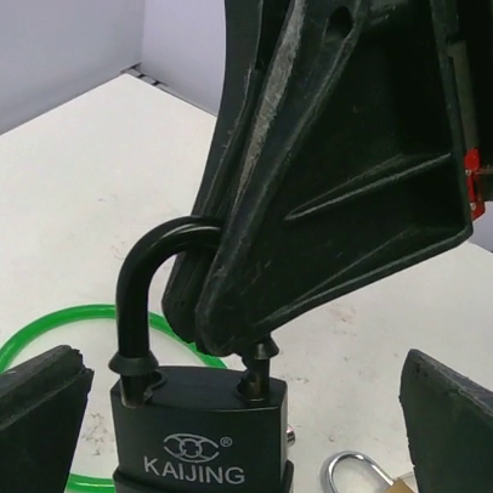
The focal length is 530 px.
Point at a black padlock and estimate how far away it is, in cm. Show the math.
Position in the image: (200, 418)
Edges: (112, 403), (286, 396)
Size in the image = sqrt((286 - 112)^2 + (403 - 396)^2) = 174 px
True size ≈ 4.9 cm
Depth = focal length * true size / size in the image = 530 * 4.9 / 174 = 14.9 cm
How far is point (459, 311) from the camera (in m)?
0.64
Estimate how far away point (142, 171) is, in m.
0.67
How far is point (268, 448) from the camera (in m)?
0.15
